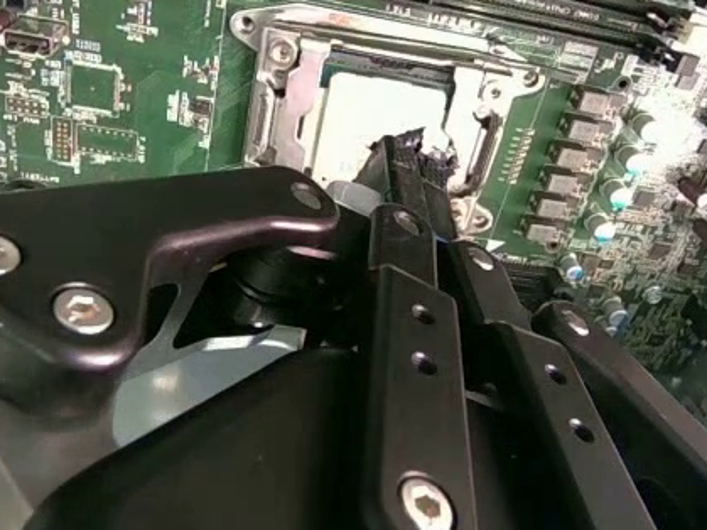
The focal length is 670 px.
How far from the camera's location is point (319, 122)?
0.701 ft

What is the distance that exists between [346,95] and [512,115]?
5.8 centimetres

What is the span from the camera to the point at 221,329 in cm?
11.3

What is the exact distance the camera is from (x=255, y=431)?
0.077 metres

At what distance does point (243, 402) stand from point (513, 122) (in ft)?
0.566

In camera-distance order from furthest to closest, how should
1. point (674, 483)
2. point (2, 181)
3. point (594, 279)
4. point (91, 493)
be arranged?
point (594, 279) > point (2, 181) > point (674, 483) > point (91, 493)

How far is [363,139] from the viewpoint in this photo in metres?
0.222

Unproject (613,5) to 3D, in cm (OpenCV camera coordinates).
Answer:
(8.1, -8.1, 20.2)

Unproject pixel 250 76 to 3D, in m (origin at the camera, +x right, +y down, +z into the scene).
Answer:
(-0.033, -0.060, 0.211)

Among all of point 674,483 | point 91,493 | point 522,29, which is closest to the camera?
point 91,493

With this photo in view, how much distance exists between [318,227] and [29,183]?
161mm

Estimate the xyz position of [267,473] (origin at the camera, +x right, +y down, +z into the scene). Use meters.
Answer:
(-0.009, 0.022, 0.073)

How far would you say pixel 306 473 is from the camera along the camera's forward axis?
0.245 ft

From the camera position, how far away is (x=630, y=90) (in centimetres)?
22.1

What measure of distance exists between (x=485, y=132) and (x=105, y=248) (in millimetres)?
163

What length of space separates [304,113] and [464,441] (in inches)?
6.01

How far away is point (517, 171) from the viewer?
0.773 ft

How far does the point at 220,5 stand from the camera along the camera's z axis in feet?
0.646

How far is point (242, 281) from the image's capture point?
0.362 ft

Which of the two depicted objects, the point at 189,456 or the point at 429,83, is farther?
the point at 429,83

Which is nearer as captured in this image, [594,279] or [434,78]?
[434,78]

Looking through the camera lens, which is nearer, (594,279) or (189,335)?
(189,335)

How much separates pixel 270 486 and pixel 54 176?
19.0 centimetres
